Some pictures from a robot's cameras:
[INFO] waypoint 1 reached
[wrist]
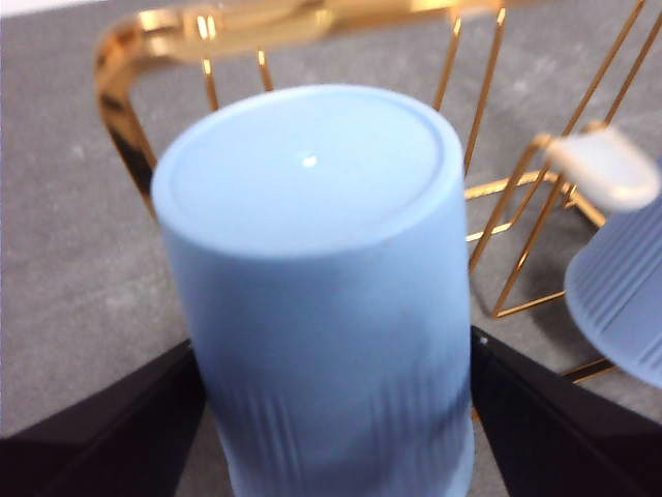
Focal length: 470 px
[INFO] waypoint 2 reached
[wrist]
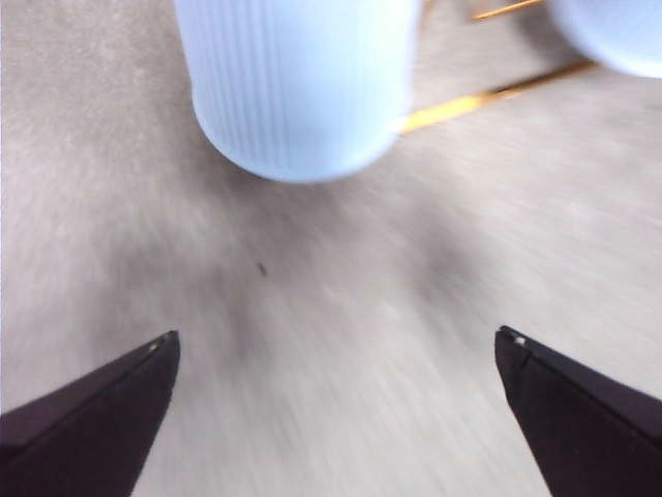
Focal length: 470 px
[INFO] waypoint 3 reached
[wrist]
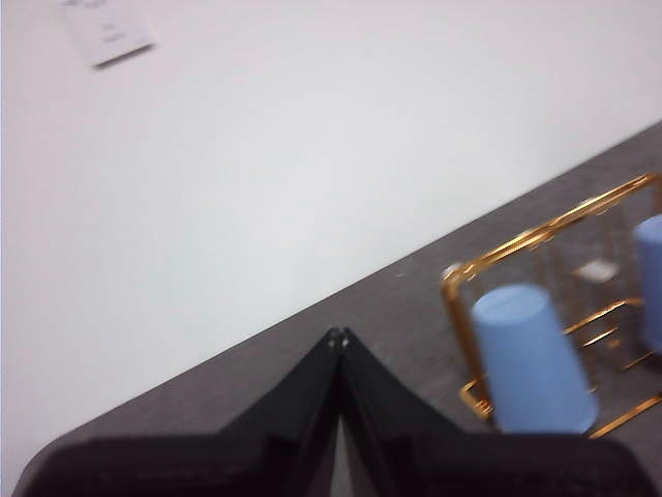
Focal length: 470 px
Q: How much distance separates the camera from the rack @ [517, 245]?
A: It's roughly 40.2 centimetres from the lens.
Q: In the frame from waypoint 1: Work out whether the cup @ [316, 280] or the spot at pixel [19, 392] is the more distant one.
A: It's the spot at pixel [19, 392].
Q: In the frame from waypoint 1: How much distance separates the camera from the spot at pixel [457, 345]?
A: That's 9.5 centimetres.
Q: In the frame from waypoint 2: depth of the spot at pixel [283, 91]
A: 14.2 centimetres or so.
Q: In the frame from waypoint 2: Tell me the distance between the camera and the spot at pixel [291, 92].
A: Maybe 14.2 centimetres.
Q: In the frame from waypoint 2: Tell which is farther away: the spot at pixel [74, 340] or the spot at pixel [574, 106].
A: The spot at pixel [574, 106] is further.
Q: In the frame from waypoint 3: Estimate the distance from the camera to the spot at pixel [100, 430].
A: I'd say 70.4 centimetres.
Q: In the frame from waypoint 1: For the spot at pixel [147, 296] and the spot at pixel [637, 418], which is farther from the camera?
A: The spot at pixel [147, 296] sits farther back.
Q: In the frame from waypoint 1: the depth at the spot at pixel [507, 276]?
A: 27.6 centimetres.
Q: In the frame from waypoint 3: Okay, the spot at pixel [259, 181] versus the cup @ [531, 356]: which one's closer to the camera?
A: The closer one is the cup @ [531, 356].
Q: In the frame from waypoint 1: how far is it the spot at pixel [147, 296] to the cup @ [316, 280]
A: Roughly 22.5 centimetres in a straight line.
